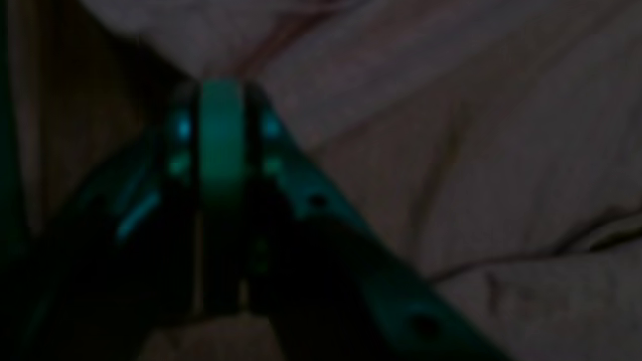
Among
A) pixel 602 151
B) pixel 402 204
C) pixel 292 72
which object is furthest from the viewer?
pixel 602 151

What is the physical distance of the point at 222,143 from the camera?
100 millimetres

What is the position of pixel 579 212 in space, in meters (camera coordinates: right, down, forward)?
(0.119, 0.014, 0.288)

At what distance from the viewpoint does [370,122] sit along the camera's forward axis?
0.228m

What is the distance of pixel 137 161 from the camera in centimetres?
9.1

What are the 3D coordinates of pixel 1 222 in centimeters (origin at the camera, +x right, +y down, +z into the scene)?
(-9.8, 1.4, 15.5)

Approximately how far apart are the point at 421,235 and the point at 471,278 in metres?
0.032

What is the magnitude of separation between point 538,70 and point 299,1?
12.7 cm

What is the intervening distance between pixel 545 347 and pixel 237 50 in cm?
19.7

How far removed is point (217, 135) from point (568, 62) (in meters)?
0.228

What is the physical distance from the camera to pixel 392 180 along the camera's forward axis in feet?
0.769

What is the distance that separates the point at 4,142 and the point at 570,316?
0.256m

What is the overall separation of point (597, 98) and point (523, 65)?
49 mm

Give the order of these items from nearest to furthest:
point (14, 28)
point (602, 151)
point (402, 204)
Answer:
point (14, 28) < point (402, 204) < point (602, 151)

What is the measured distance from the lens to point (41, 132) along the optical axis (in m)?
0.159

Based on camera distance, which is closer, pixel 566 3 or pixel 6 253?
pixel 6 253

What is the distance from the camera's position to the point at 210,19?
0.600ft

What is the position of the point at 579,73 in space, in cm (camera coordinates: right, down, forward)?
(11.9, -5.1, 28.4)

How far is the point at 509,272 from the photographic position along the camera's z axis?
265 millimetres

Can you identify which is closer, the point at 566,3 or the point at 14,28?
the point at 14,28

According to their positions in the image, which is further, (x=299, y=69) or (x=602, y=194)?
(x=602, y=194)

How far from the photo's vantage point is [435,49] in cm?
23.9

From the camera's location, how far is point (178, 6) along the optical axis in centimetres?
17.8
